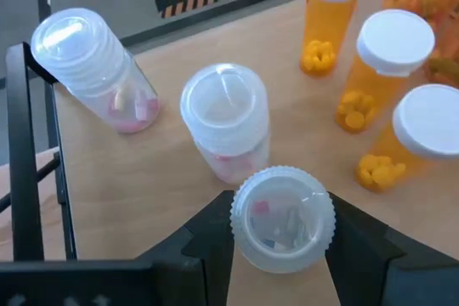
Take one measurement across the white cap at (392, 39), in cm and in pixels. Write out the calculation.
True span ~ 2.6 cm
Opposite edges: (366, 19), (423, 63)
Span in the image = sqrt((423 - 366)**2 + (63 - 19)**2) = 72 px
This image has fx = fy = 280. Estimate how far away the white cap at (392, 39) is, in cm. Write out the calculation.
Depth = focal length * true span / span in the image = 280 * 2.6 / 72 = 10.1 cm
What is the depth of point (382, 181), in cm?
13.1
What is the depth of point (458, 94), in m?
0.091
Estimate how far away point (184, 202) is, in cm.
14.5
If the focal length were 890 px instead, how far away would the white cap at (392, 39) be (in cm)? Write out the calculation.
Depth = focal length * true span / span in the image = 890 * 2.6 / 72 = 32.1 cm
